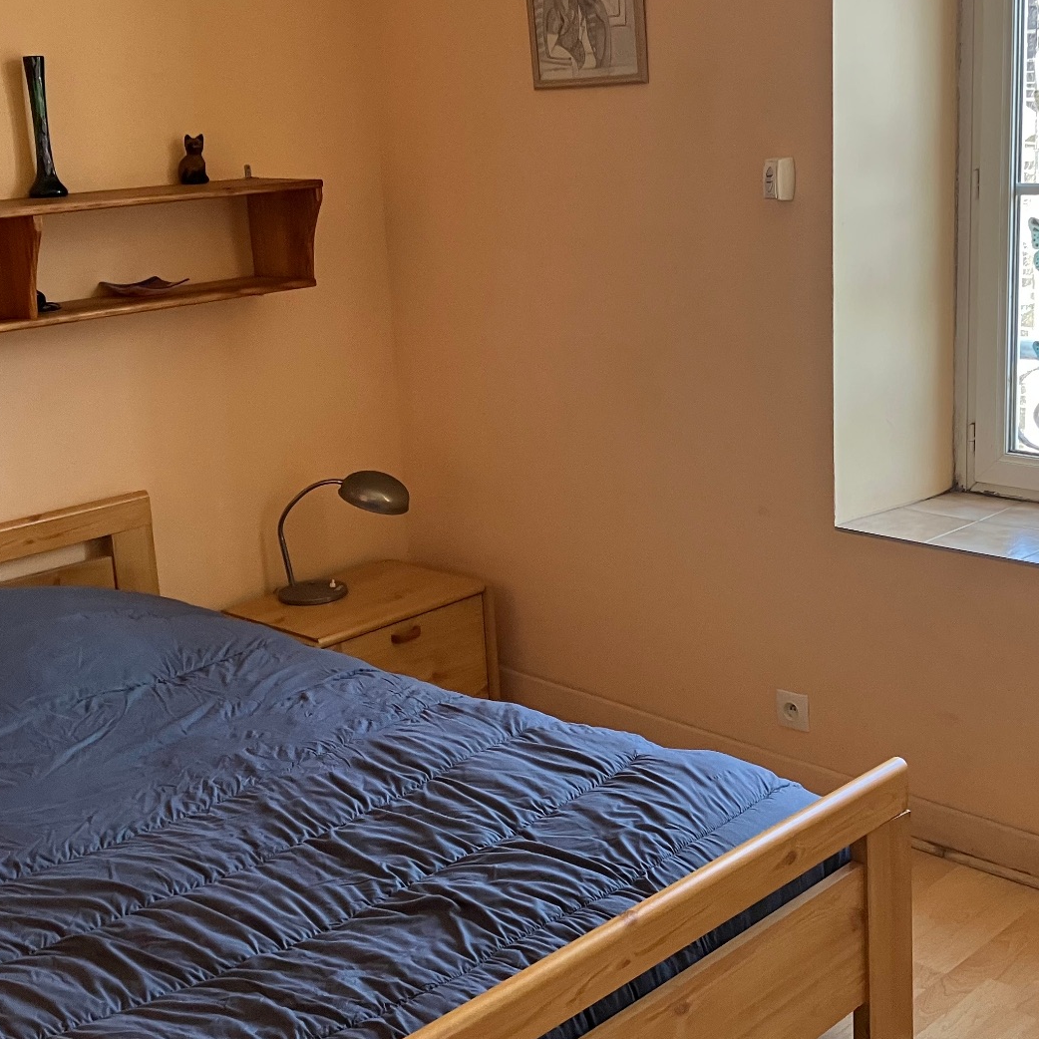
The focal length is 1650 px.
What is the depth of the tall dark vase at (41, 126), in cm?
321.1
